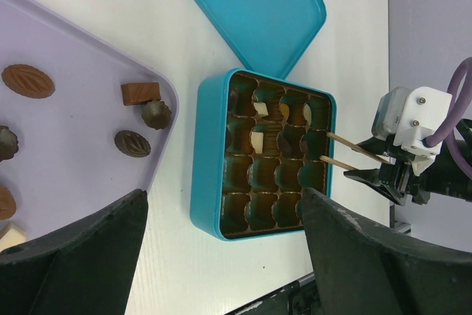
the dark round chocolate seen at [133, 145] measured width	2.3 centimeters
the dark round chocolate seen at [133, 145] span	3.5 centimeters
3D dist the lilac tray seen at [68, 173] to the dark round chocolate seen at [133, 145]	6.2 centimeters
